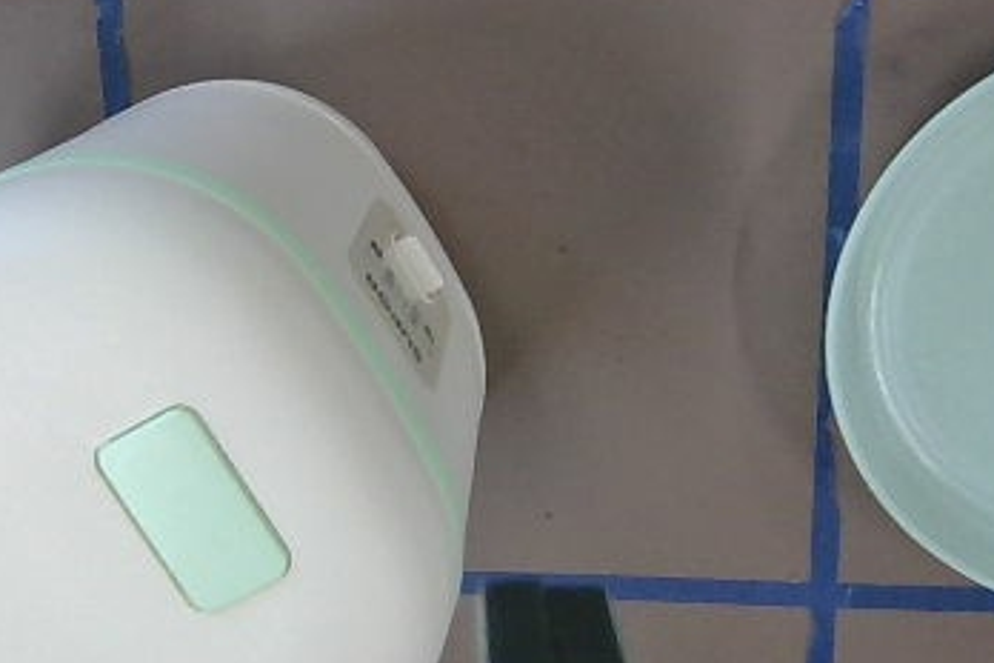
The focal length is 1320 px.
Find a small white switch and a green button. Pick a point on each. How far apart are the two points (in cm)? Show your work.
Small white switch: at (418, 275), depth ≈ 37.8 cm
Green button: at (169, 472), depth ≈ 28.1 cm
Offset across the image ≈ 6.1 cm
Depth offset = 37.8 - 28.1 = 9.7 cm
Total distance = √(offset across the image² + depth offset²) = √(6.1² + 9.7²) = 11.5 cm
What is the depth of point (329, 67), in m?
0.44
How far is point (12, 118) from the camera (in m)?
0.46
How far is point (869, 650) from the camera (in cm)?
48.0
